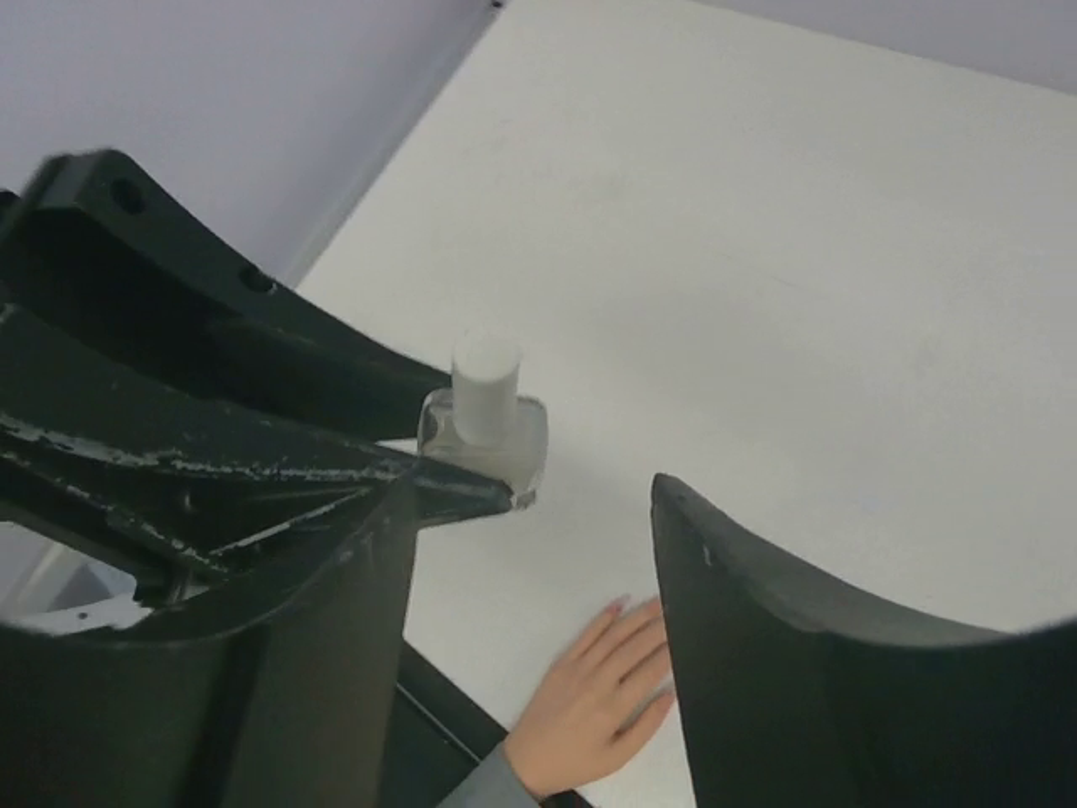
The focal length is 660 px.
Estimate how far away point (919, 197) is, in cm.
55.9
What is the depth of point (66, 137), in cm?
57.1
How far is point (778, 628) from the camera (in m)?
0.072
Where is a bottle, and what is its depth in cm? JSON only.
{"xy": [480, 428], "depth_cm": 16.6}
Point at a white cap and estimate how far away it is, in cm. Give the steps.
Pixel: (483, 357)
Edges: (453, 387), (515, 393)
Size in the image = sqrt((515 - 453)^2 + (393 - 387)^2) = 62 px
Actual size: about 1.5 cm
Distance = focal length * actual size / size in the image = 660 * 1.5 / 62 = 16.0 cm
